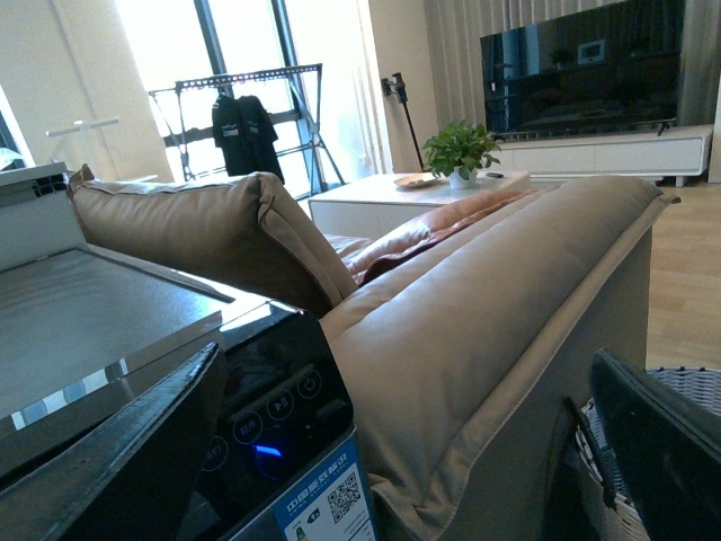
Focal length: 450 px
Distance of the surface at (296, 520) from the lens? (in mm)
Roughly 315 mm from the viewpoint.
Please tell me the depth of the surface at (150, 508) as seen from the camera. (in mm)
Maybe 72 mm.
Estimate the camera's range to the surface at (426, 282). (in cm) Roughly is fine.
I'd say 60 cm.
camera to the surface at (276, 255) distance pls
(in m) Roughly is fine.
The surface at (276, 255) sits about 0.64 m away.
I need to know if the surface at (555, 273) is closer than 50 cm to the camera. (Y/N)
N
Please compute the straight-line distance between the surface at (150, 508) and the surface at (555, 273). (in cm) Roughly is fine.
It comes to 69 cm.
